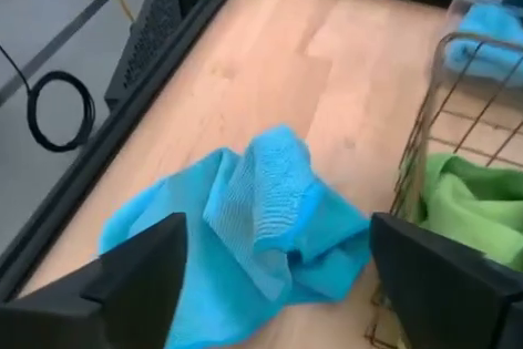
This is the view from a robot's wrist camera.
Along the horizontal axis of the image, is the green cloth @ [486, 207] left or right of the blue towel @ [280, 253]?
Right

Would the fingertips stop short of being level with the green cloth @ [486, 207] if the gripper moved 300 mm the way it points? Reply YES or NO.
NO

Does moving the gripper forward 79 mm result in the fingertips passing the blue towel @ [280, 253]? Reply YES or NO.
NO

